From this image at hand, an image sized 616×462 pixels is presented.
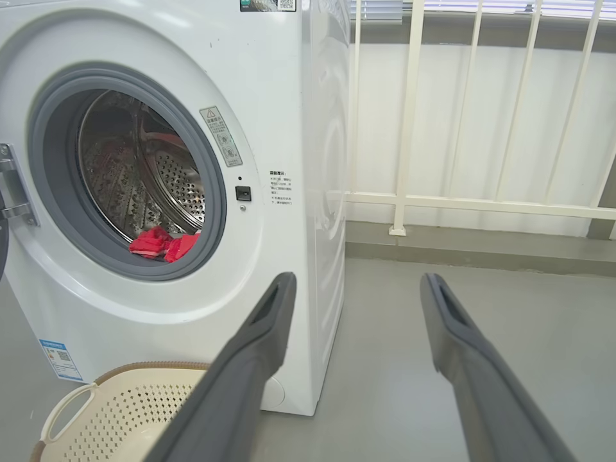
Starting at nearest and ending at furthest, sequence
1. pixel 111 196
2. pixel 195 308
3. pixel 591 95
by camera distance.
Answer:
pixel 195 308 < pixel 111 196 < pixel 591 95

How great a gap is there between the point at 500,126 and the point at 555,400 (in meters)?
0.906

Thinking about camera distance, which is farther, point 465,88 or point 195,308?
point 465,88

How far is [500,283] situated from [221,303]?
3.026 feet

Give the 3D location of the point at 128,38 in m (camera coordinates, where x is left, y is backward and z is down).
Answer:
(0.225, -0.409, -0.243)

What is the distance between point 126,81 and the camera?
43.6 centimetres

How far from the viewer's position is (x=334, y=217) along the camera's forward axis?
63.2 centimetres

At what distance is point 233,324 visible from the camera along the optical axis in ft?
1.755

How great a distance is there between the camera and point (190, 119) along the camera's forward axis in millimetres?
441

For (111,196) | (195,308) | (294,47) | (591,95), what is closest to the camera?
(294,47)

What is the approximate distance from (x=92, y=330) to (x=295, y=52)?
608 mm

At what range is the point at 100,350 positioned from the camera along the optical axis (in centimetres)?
64.0

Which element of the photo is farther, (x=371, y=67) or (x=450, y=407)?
(x=371, y=67)

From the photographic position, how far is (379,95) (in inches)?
43.02

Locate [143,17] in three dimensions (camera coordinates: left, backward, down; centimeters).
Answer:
(19.6, -38.5, -25.5)

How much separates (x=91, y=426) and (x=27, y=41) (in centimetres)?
58.3

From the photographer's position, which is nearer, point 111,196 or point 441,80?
point 111,196

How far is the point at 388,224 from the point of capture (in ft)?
4.320

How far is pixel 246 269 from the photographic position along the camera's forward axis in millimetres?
503

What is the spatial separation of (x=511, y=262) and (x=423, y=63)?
791 mm

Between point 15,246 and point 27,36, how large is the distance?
1.137ft

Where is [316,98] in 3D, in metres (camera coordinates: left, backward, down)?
(-0.012, -0.434, -0.185)

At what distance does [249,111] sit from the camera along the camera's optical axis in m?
0.396
